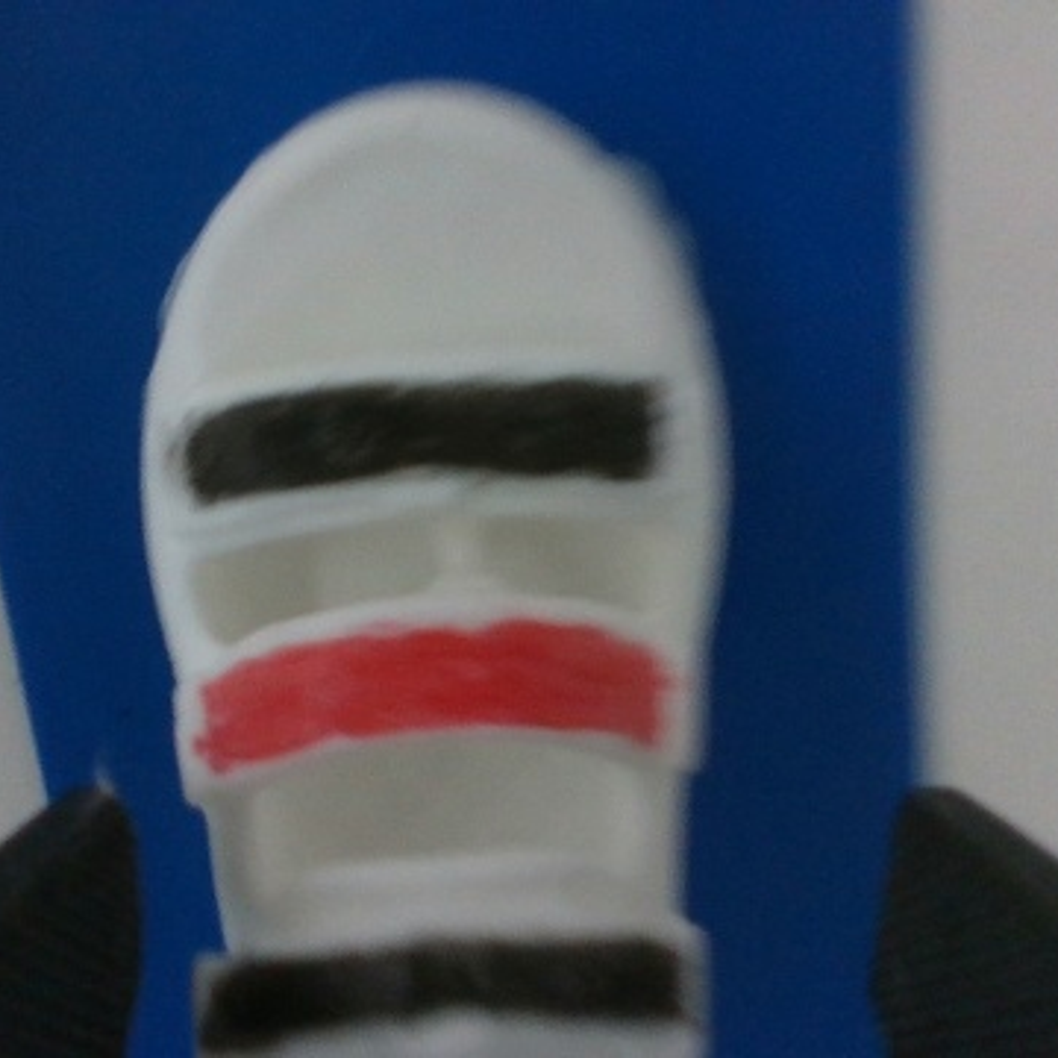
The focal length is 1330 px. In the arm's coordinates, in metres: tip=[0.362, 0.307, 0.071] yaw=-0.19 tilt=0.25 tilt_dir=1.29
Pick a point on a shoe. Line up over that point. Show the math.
Shoe: at (430, 530)
Where the gripper would land: (518, 880)
Error right in the image ~ -0.008 m
Error up in the image ~ 0.031 m
Image right, in the arm's axes = (cos(yaw), sin(yaw)) = (cos(-0.19), sin(-0.19)) = (0.982, -0.189)
Image up, in the arm's axes = (-sin(yaw), cos(yaw)) = (0.189, 0.982)
Move = error right * image right + error up * image up = -0.008 * (0.982, -0.189) + 0.031 * (0.189, 0.982) = (-0.002, 0.032) m
Goal = tip + move = (0.362, 0.307) + (-0.002, 0.032) = (0.360, 0.339) m
Distance to move = sqrt((-0.002)**2 + 0.032**2) = 0.032 m
Lined up before the move (within 0.02 m)? 0.032 >= 0.02, so no
